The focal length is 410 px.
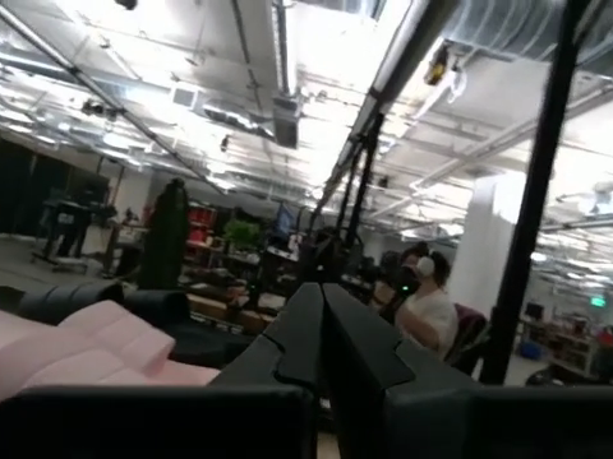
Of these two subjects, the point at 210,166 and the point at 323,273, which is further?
the point at 210,166

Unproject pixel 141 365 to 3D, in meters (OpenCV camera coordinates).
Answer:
(-0.118, 0.097, 0.289)

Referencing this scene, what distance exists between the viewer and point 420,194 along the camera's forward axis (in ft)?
19.13

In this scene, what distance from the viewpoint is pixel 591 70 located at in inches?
112.66

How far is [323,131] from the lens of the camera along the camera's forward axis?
570.6cm

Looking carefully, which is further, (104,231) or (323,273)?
(104,231)

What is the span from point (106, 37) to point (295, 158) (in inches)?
105.96

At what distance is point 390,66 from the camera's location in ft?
8.84

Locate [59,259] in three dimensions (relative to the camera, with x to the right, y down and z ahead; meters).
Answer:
(-3.453, 0.419, 5.610)

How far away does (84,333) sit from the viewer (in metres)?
0.28

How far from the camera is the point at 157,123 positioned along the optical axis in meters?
5.86

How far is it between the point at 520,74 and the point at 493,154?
5.051 feet

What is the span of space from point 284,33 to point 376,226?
3.13 m

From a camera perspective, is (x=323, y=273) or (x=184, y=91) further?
(x=184, y=91)

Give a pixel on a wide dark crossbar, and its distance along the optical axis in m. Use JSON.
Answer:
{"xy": [134, 421], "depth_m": 0.034}

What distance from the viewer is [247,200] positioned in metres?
5.86

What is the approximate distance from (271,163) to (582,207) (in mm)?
4066

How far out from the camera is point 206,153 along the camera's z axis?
5.85 m
